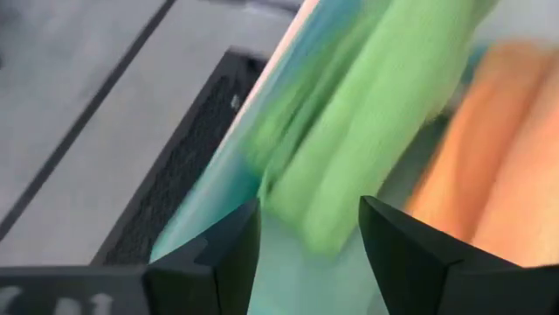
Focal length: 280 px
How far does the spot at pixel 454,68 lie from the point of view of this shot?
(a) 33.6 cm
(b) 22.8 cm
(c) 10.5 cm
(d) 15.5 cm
(d)
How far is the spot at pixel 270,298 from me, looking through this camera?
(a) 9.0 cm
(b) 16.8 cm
(b)
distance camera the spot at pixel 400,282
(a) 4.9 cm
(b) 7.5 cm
(b)
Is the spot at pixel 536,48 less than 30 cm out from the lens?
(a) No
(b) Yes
(b)
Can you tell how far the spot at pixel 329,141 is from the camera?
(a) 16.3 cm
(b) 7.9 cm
(a)
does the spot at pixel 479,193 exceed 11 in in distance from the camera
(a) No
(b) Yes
(a)
